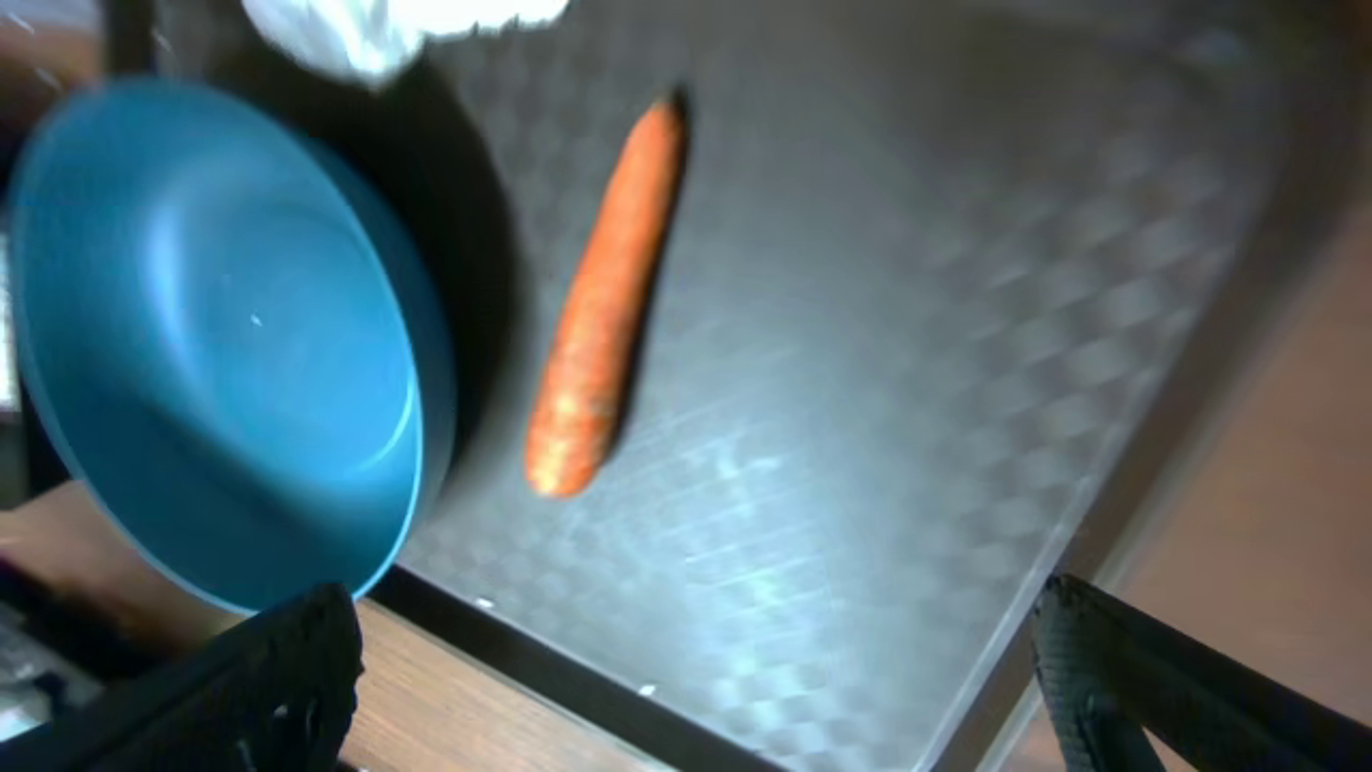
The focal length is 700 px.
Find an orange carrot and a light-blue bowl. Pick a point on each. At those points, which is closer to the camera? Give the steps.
Orange carrot: at (588, 361), depth ≈ 22.5 cm
Light-blue bowl: at (236, 352), depth ≈ 30.7 cm
Comparison: 22.5 < 30.7
Answer: orange carrot
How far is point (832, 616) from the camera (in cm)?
24.7
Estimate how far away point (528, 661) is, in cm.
29.5
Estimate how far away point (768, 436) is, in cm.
23.7
